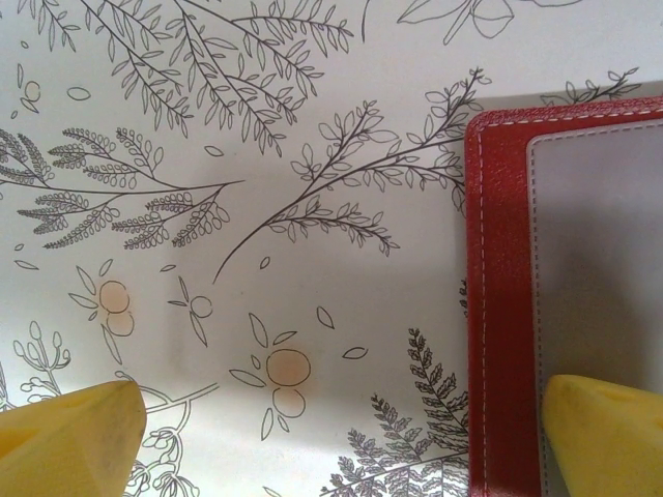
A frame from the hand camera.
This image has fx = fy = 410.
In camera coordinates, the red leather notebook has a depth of 88 mm.
